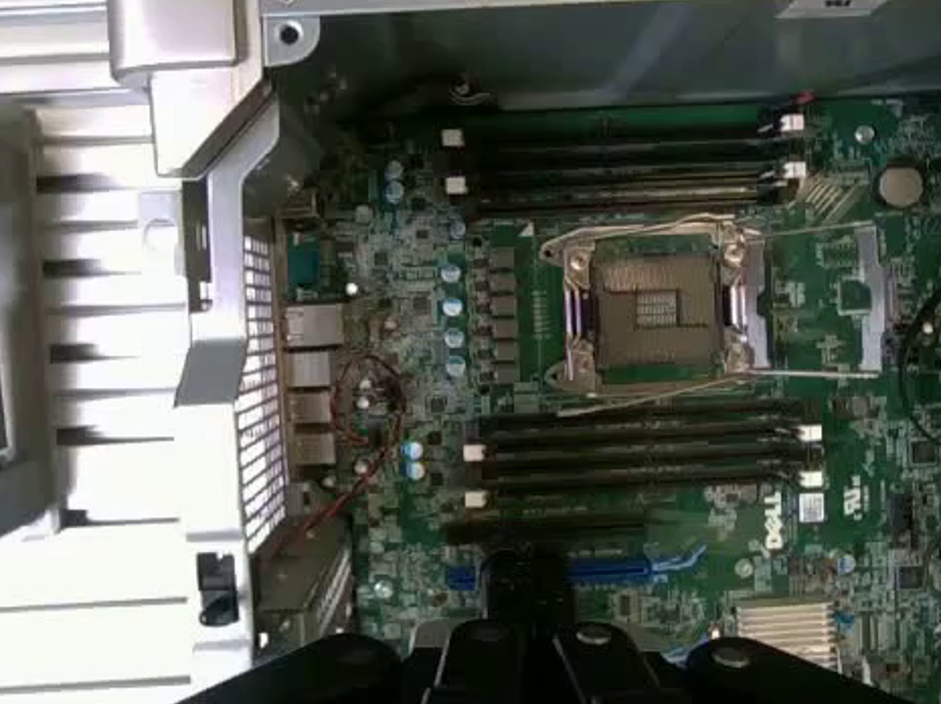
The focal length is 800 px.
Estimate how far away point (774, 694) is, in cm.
9.3
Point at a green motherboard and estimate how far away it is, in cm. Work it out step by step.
Location: (630, 316)
Opposite edges: (337, 418), (897, 404)
Size in pixels = sqrt((897 - 337)^2 + (418 - 404)^2) = 560 px
True size ≈ 25.4 cm
Distance from the camera = focal length * true size / size in pixels = 800 * 25.4 / 560 = 36.3 cm
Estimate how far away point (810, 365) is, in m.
0.359
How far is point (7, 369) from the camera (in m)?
0.358
